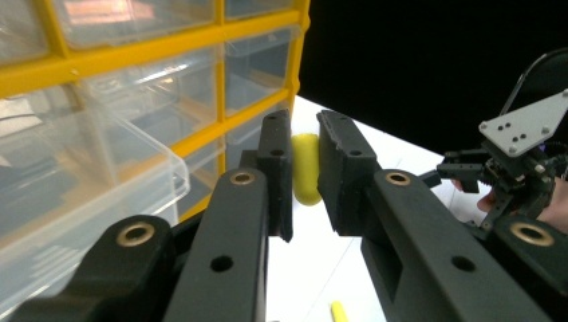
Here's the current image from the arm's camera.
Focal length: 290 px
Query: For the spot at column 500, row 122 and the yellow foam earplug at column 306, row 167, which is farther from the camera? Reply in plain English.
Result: The spot at column 500, row 122 sits farther back.
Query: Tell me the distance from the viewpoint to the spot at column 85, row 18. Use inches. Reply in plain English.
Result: Maybe 6.4 inches.
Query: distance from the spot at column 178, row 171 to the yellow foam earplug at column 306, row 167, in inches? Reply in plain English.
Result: Looks like 2.6 inches.
